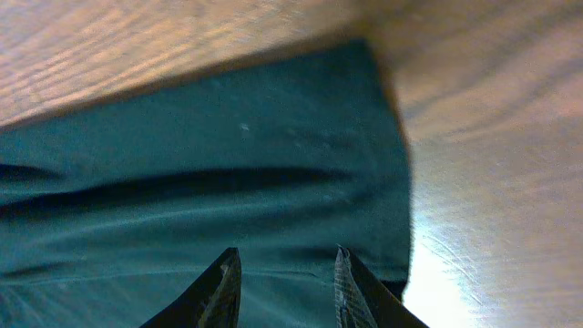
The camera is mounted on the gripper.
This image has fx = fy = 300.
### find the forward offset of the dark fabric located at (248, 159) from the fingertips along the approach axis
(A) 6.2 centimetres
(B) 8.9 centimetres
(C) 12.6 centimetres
B

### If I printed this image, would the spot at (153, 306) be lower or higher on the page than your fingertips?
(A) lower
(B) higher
A

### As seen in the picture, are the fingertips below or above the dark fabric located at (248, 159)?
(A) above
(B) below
B

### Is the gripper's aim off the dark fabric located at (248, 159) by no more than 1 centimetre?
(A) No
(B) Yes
A

